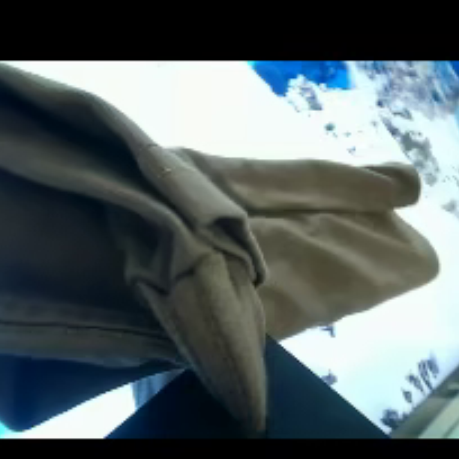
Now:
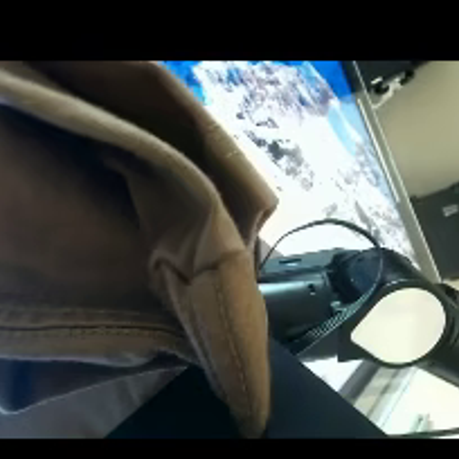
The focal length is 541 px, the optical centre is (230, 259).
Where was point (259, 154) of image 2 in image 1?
[392, 143]
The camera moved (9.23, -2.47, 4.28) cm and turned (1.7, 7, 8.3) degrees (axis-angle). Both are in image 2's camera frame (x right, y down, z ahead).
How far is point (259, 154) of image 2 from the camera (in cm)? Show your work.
Same point in image 1: (392, 143)
Lens distortion: small
Corrected for the turn = (392, 143) rotated by (-1.7, -7, -8.3) degrees = (305, 146)
Parallax in x = 305 - 259 = 46 px
Pixels from centre = 305 - 230 = 75 px
Depth = (focal length * move right - pixels from centre * move ahead) / parallax = (541 * 9.23 - 75 * 4.28) / 46 = (4993.43 - 321) / 46 = 4672.43 / 46 = 101.6 cm
